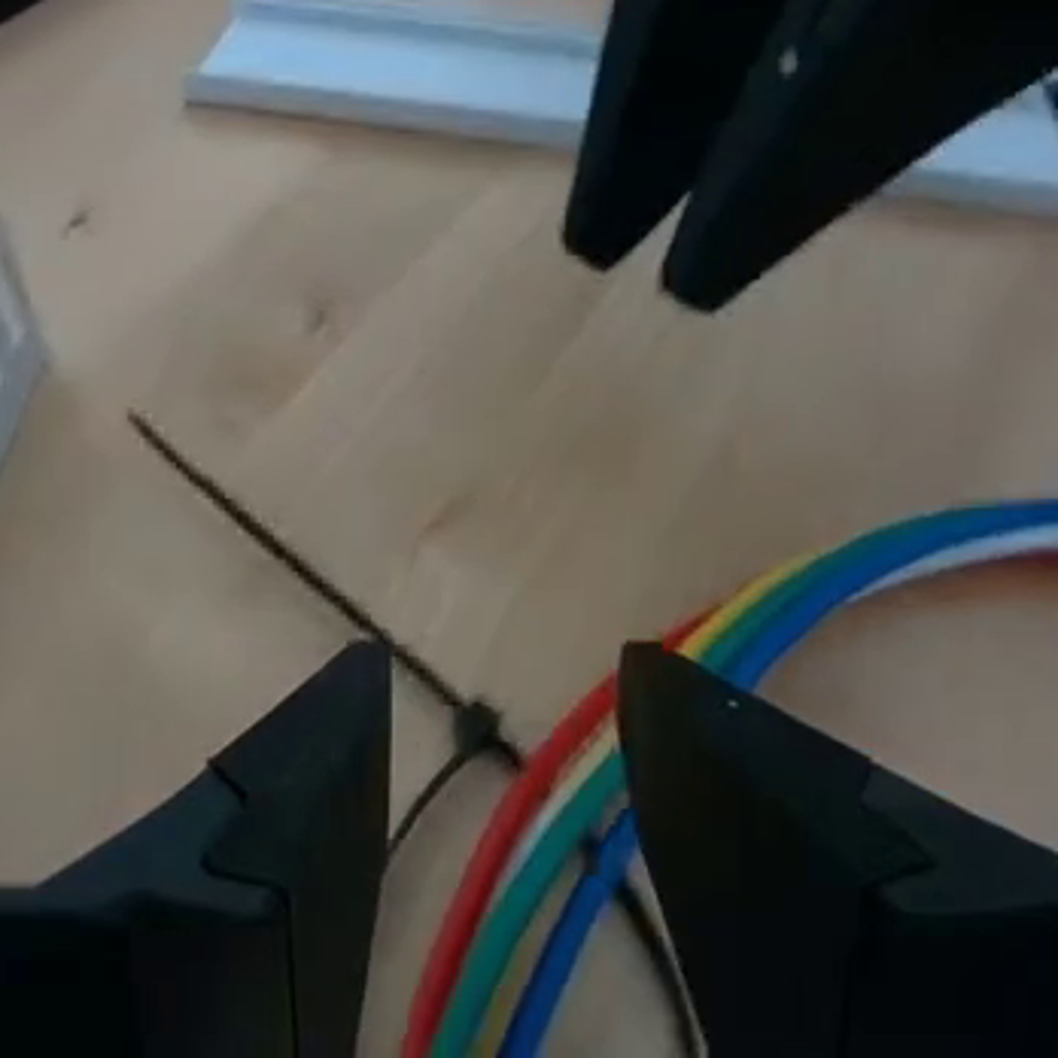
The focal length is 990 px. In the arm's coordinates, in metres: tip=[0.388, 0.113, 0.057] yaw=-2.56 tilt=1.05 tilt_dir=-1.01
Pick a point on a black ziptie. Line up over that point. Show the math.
Black ziptie: at (466, 722)
Spot straight below the gripper: (483, 858)
Error right in the picture: about -0.003 m
Error up in the picture: about 0.023 m
Picture right, in the arm's axes = (cos(yaw), sin(yaw)) = (cos(-2.56), sin(-2.56)) = (-0.836, -0.549)
Picture up, in the arm's axes = (-sin(yaw), cos(yaw)) = (0.549, -0.836)
Move = error right * picture right + error up * picture up = -0.003 * (-0.836, -0.549) + 0.023 * (0.549, -0.836) = (0.015, -0.018) m
Target = tip + move = (0.388, 0.113) + (0.015, -0.018) = (0.403, 0.095) m
Length of the move = sqrt(0.015^2 + (-0.018)^2) = 0.023 m
Already lined up (within 0.02 m)? 0.023 >= 0.02, so no
